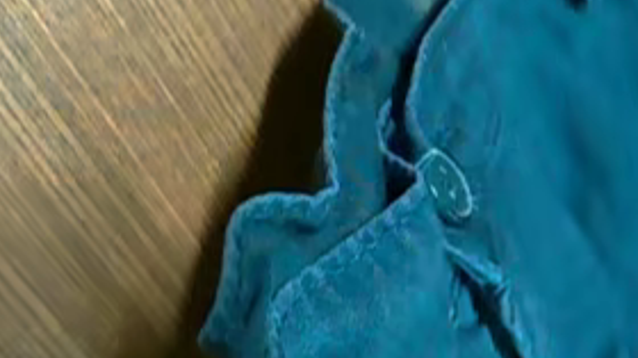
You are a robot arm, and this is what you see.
Depth reading at the surface at <92, 286>?
Answer:
Roughly 16.4 cm.
Looking at this photo, what's the depth of the surface at <516, 302>?
Answer:
Roughly 20.8 cm.
i need the depth for the surface at <124, 176>
Answer:
Roughly 16.5 cm.
